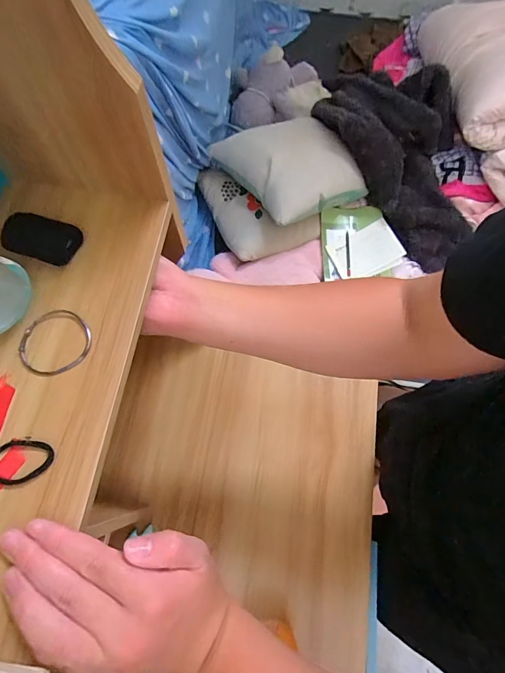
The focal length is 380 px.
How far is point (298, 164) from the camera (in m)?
0.99
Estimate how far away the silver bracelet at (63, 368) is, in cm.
32.0
